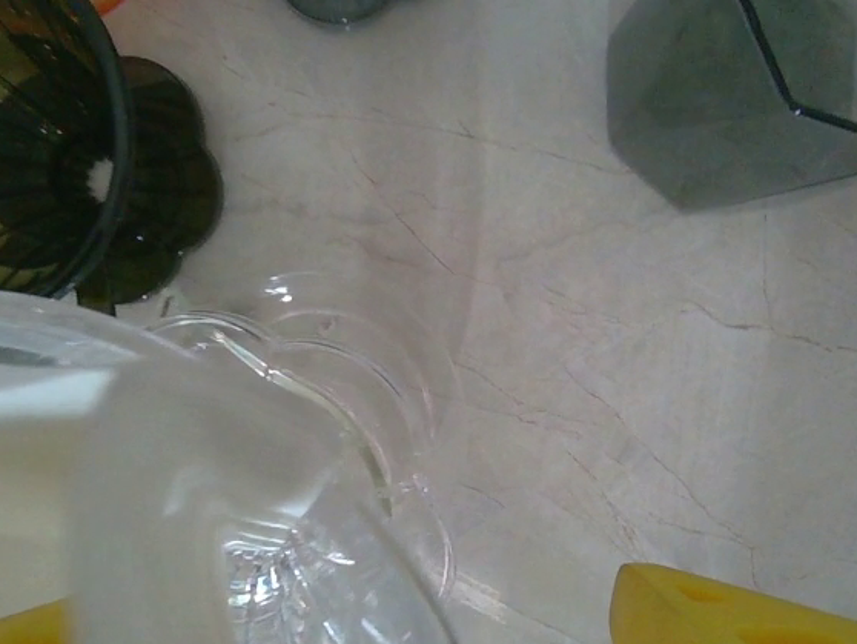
> If I add a logo on one half, which half keeps it off the part of the grey box located at (741, 108), left or right?
Options: right | left
left
> Suppose a fan blew on the dark dripper located at (19, 154) from the side that faces away from the centre of the picture. Which way would it get pushed, left or right?
Options: left | right
right
